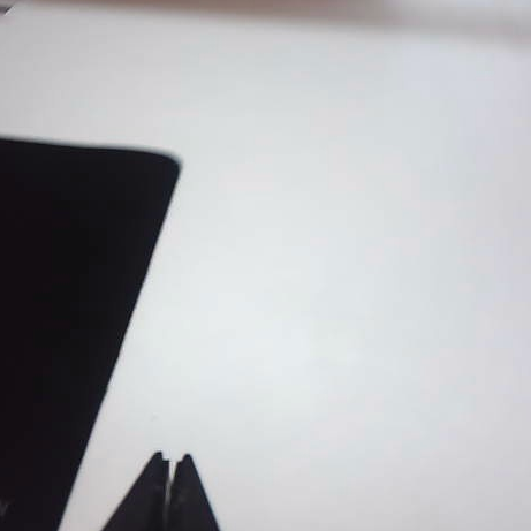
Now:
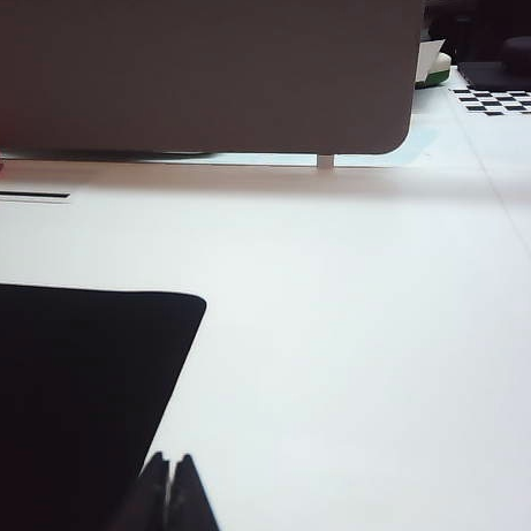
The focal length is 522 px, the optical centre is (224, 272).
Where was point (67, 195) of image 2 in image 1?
[8, 8]
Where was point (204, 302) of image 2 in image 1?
[177, 164]
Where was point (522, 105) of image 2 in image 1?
out of view
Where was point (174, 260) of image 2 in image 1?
[141, 106]
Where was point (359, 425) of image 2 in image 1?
[340, 313]
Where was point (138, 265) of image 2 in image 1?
[99, 110]
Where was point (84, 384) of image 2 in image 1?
[47, 261]
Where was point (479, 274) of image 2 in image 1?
[480, 136]
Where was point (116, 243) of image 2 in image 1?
[72, 79]
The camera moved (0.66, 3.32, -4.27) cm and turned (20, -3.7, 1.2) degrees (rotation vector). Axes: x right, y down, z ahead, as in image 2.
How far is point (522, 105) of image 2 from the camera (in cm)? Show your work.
Same point in image 1: out of view, so can't triangulate
Estimated depth: about 94.4 cm
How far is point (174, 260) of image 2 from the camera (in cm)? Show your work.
Same point in image 1: (141, 106)
Lens distortion: small
With the camera's turn undone = (141, 106) rotated by (-20, 3.7, -1.2) degrees = (177, 295)
Parallax in y = 295 - 260 = 35 px
Pixels from centre = 295 - 272 = 23 px
Depth = (focal length * move down - pixels from centre * move ahead) / parallax = (522 * 3.32 - 23 * (-4.27)) / 35 = (1733.04 - (-98.21)) / 35 = 1831.25 / 35 = 52.3 cm
